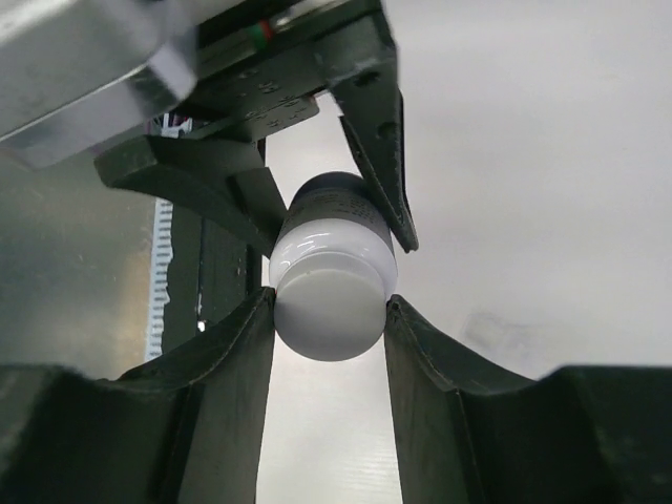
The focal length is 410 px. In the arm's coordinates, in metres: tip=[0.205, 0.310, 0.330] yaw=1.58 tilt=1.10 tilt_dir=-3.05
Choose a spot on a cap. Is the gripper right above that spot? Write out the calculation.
Cap: pixel (330, 305)
Where the gripper would land: (329, 301)
Error right in the image ≈ 0.002 m
Error up in the image ≈ -0.003 m
Image right, in the arm's axes = (cos(yaw), sin(yaw)) = (cos(1.58), sin(1.58)) = (-0.009, 1.000)
Image up, in the arm's axes = (-sin(yaw), cos(yaw)) = (-1.000, -0.009)
Move = error right × image right + error up × image up = 0.002 × (-0.009, 1.000) + (-0.003) × (-1.000, -0.009) = (0.003, 0.002) m
New position = tip + move = (0.205, 0.310) + (0.003, 0.002) = (0.208, 0.312) m
Length of the move = √(0.003² + 0.002²) = 0.004 m
Lined up (within 0.02 m)? 0.004 < 0.02, so yes
